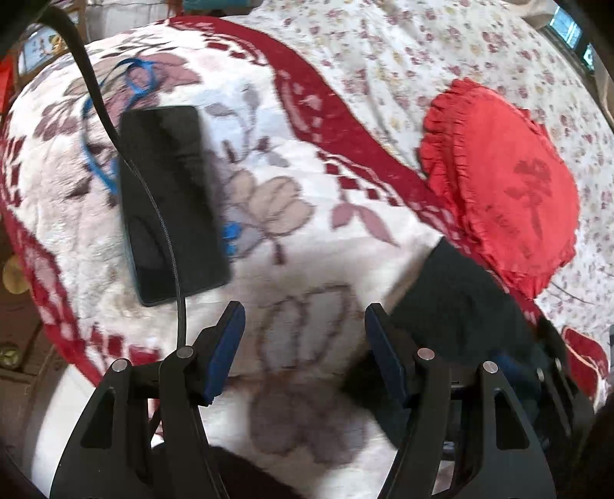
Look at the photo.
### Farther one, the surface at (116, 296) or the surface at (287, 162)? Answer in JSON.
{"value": "surface at (287, 162)"}

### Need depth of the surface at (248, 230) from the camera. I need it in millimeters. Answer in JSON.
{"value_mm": 197}

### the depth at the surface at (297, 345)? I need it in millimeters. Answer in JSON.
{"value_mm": 152}

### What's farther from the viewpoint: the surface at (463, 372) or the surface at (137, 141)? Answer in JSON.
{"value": "surface at (137, 141)"}

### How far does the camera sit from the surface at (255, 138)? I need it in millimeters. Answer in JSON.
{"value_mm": 237}

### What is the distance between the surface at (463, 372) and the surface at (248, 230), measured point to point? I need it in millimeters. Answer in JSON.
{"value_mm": 181}

